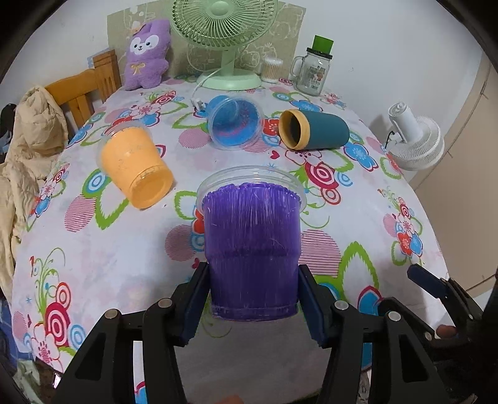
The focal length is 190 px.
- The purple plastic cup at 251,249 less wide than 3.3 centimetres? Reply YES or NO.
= NO
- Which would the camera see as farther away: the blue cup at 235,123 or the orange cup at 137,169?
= blue cup
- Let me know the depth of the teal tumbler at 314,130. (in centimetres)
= 23.9
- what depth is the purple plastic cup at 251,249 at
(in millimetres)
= 93
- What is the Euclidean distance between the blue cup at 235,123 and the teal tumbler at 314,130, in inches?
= 5.0
